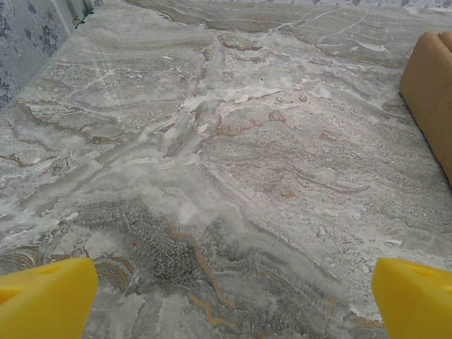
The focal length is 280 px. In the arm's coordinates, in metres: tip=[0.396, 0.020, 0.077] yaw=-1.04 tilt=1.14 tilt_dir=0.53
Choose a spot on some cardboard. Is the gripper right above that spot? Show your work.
Cardboard: at (426, 82)
Going straight down, the gripper lands at: (234, 315)
Gap right in the picture ≈ 0.144 m
Gap up in the picture ≈ 0.148 m
Picture right, in the arm's axes = (cos(yaw), sin(yaw)) = (cos(-1.04), sin(-1.04)) = (0.506, -0.862)
Picture up, in the arm's axes = (-sin(yaw), cos(yaw)) = (0.862, 0.506)
Move = gap right × picture right + gap up × picture up = 0.144 × (0.506, -0.862) + 0.148 × (0.862, 0.506) = (0.200, -0.049) m
New position = tip + move = (0.396, 0.020) + (0.200, -0.049) = (0.596, -0.029) m
Distance to move = √(0.200² + (-0.049)²) = 0.206 m
Lined up (within 0.02 m)? 0.206 ≥ 0.02, so no
